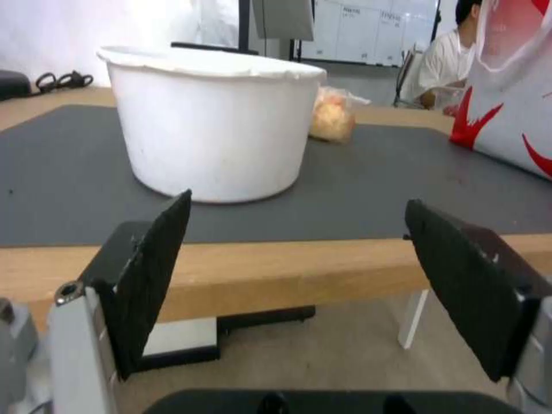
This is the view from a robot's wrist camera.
Estimate the distance from the camera to the spot at pixel <256, 242>.
(a) 22.9 centimetres
(b) 37.1 centimetres
(c) 60.2 centimetres
a
Depth estimate for the spot at pixel <494, 298>, please.
(a) 7.9 centimetres
(b) 2.5 centimetres
(c) 14.1 centimetres
(d) 4.5 centimetres
a
Less than 76 centimetres from the camera: is that where the spot at pixel <332, 175> is?
(a) No
(b) Yes
b
Not the pixel distance, the real one: how far is the spot at pixel <233, 333> from the spot at pixel <395, 58>?
(a) 289.6 centimetres
(b) 163.6 centimetres
a
Between the spot at pixel <84, 130> and the spot at pixel <494, 298>, what's the distance?
(a) 96.3 centimetres
(b) 24.0 centimetres
(c) 48.1 centimetres
(d) 12.0 centimetres
c
Depth estimate for the spot at pixel <84, 130>, please.
(a) 177.7 centimetres
(b) 373.7 centimetres
(c) 84.5 centimetres
(d) 40.2 centimetres
d
which is nearer, the spot at pixel <395, 58> or the spot at pixel <317, 338>
(a) the spot at pixel <395, 58>
(b) the spot at pixel <317, 338>
b
How far back from the lens is the spot at pixel <233, 333>?
(a) 210.0 centimetres
(b) 38.5 centimetres
(c) 119.3 centimetres
(d) 67.7 centimetres
c
